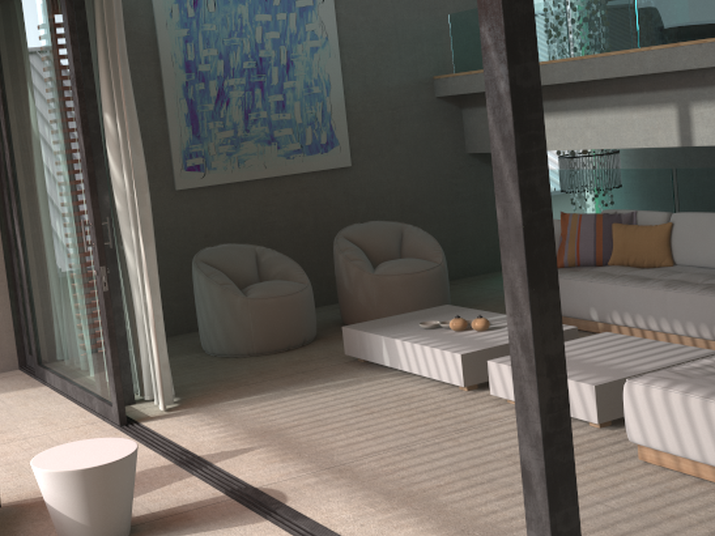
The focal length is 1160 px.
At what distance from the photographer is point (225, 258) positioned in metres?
9.06

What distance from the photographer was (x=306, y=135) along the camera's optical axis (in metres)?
10.3

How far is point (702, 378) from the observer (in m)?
5.24

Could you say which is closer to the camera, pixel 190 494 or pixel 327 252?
pixel 190 494

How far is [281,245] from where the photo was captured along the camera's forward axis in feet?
33.7

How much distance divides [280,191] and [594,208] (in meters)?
2.84

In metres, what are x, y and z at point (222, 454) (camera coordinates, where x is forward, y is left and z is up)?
(6.23, 0.73, -1.00)

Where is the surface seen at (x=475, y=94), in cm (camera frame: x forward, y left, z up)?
(1093, -111, 164)

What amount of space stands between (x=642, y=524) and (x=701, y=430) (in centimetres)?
56

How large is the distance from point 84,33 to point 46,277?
72.7 inches

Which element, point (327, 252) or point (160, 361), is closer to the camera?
point (160, 361)

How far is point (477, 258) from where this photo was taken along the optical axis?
447 inches

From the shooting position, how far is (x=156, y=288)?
7.26 metres

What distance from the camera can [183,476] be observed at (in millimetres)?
5979

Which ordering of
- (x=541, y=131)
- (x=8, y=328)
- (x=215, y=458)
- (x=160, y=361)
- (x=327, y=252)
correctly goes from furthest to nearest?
(x=327, y=252)
(x=8, y=328)
(x=160, y=361)
(x=215, y=458)
(x=541, y=131)

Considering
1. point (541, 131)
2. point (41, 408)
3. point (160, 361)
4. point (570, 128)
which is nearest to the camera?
point (541, 131)

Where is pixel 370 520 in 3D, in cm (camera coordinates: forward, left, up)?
(504, -5, -109)

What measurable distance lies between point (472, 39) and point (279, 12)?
1.87 metres

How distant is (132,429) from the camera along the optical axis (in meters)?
6.97

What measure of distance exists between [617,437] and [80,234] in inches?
137

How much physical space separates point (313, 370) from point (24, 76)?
2831 mm

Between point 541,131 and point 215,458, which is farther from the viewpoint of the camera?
point 215,458

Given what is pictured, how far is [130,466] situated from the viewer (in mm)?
5080
